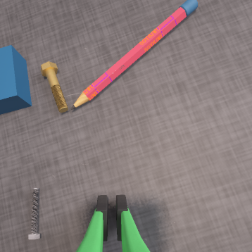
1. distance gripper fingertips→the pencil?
Roughly 12.1 centimeters.
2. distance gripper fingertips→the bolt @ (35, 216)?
Roughly 5.8 centimeters.
